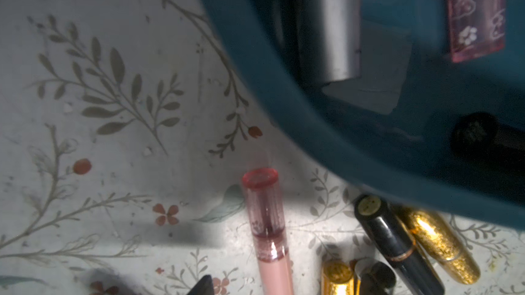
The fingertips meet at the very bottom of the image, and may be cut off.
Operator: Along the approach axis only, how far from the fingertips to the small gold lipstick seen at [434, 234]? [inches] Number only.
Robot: 0.8
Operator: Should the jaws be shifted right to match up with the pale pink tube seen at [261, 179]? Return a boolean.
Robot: False
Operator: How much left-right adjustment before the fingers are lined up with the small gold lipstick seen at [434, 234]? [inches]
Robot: right by 3.2
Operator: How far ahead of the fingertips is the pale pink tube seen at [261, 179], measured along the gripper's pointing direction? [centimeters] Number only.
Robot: 1.9
